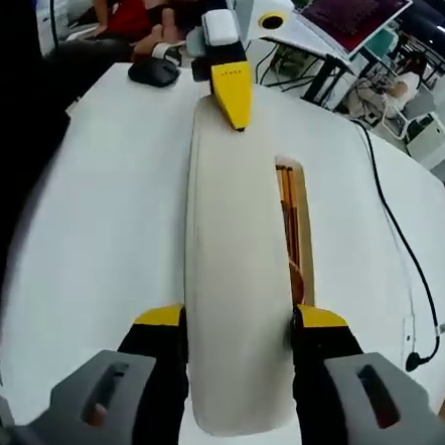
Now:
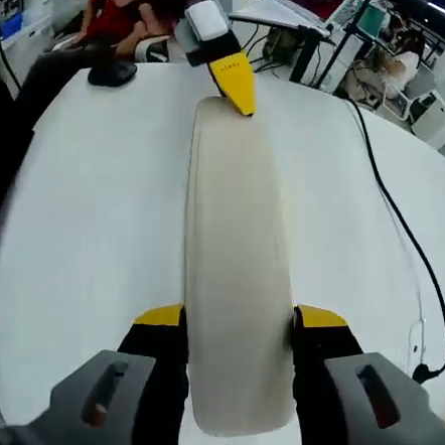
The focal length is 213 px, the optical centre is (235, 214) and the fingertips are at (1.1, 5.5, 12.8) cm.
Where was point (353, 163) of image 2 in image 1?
[358, 180]
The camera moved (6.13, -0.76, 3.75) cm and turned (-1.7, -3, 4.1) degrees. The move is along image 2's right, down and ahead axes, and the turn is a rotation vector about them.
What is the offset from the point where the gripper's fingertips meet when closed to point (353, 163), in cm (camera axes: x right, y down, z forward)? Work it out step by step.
In image 1: (358, 180)
Lens distortion: too large to triangulate
Estimated depth: about 28.3 cm
Right of the camera: about 18.1 cm
Down from the camera: about -7.8 cm
From the fingertips = (right, down, depth) - fingertips = (18.1, -7.8, 28.3) - (1.1, 5.5, 12.8) = (17.0, -13.3, 15.5) cm
Would closing now pinch that exact spot? no
